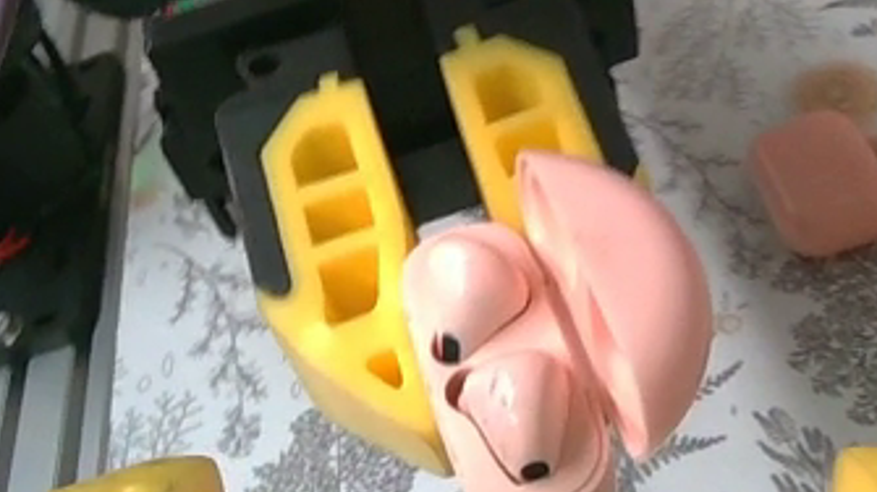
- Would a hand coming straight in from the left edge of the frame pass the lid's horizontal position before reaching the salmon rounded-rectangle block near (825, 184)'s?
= yes
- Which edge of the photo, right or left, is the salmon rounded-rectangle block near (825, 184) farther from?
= left
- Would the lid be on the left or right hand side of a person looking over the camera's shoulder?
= right
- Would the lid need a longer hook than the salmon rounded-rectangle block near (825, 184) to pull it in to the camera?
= no
